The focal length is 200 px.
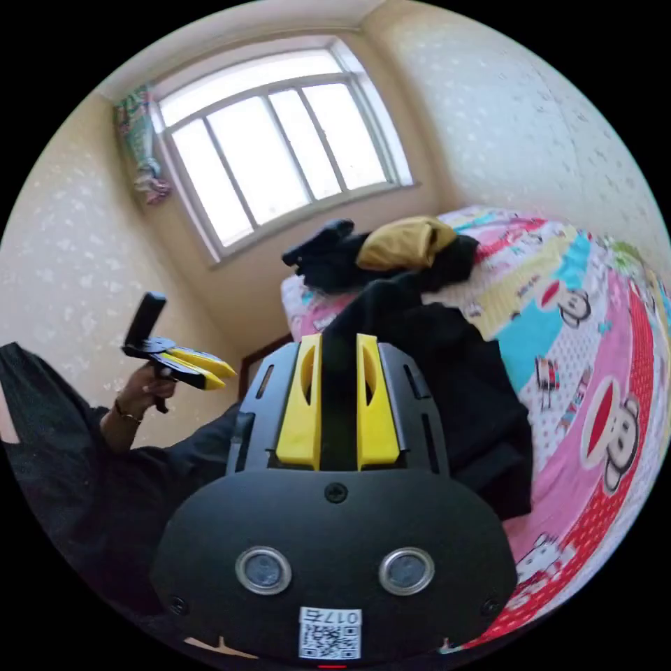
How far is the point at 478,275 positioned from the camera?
1.572 feet

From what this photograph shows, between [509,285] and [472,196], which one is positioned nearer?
[509,285]

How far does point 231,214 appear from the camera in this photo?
114.2 cm

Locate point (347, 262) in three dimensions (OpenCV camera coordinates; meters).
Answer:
(0.037, -0.248, 0.582)

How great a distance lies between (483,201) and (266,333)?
203.0 centimetres

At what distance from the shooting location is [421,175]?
3.856 feet

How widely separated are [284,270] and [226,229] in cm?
55.4

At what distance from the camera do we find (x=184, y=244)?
3.429ft

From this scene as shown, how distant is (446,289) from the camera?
1.583 ft

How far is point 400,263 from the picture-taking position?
510 millimetres

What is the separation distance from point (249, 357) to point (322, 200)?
1.459 m

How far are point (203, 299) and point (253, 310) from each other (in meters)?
0.424

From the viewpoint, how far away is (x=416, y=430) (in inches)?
2.57

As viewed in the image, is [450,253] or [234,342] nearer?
[450,253]

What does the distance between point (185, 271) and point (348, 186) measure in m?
1.422

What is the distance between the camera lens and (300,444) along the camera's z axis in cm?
6.3

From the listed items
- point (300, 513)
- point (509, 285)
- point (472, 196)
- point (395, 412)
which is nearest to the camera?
point (300, 513)

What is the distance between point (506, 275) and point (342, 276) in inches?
20.21

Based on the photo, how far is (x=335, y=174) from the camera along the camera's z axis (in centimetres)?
120.0

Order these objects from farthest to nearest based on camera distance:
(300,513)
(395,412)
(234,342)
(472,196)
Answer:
(234,342) → (472,196) → (395,412) → (300,513)

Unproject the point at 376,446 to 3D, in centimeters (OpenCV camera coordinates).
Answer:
(1.4, 3.6, 6.2)

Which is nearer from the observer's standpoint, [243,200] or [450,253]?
[450,253]

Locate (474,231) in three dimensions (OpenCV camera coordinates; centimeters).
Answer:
(67.4, -53.7, 72.0)
